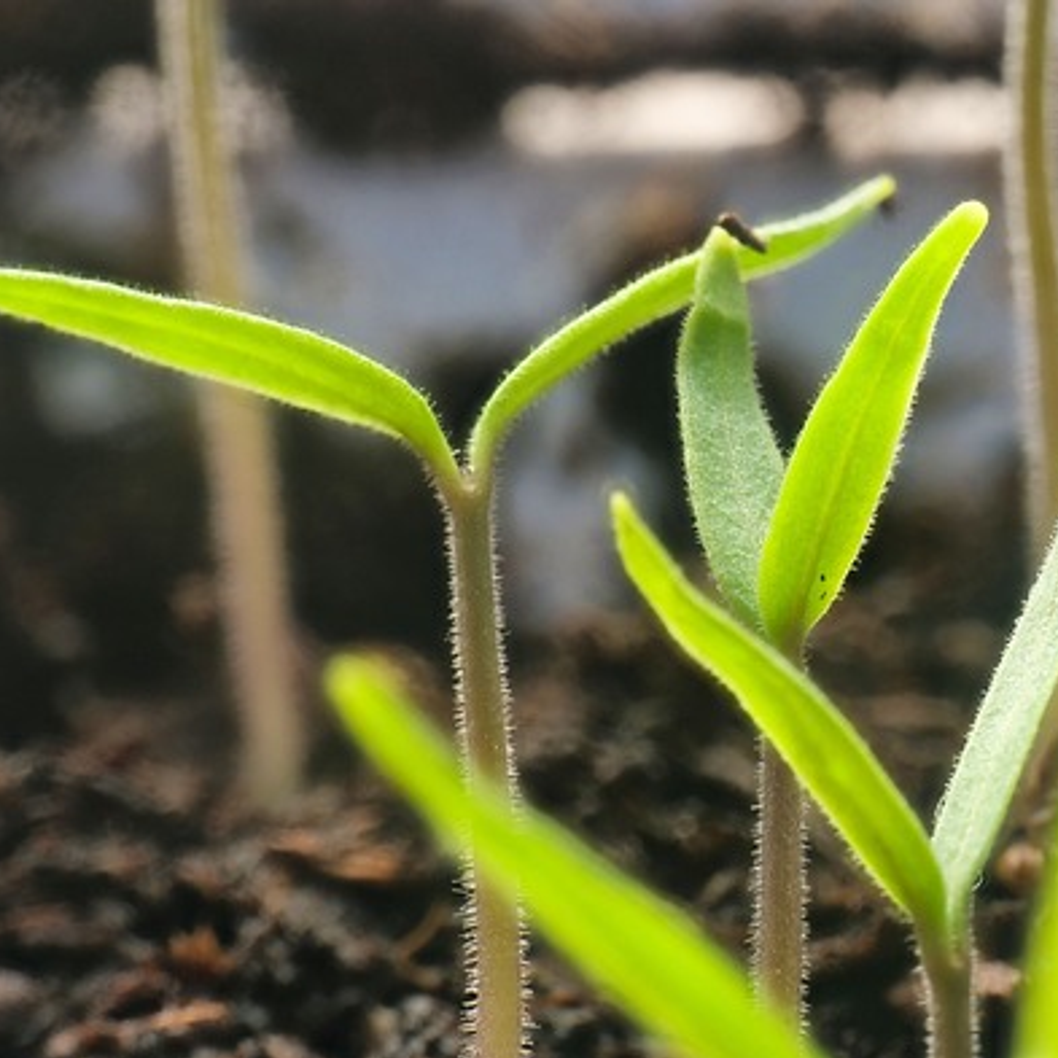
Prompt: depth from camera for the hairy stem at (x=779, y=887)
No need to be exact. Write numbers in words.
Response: Five inches

